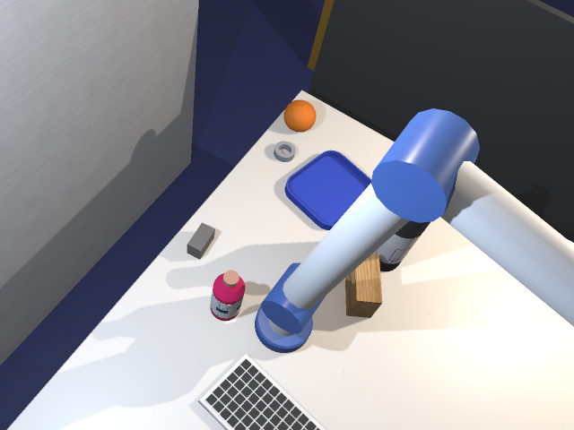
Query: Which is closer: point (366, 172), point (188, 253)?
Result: point (188, 253)
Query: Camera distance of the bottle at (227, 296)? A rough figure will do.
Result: about 1.1 m
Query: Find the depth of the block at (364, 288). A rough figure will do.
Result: about 1.2 m
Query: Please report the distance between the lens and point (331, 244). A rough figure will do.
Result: about 0.8 m
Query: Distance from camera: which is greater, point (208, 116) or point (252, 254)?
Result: point (208, 116)
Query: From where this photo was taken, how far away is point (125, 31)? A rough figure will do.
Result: about 1.3 m
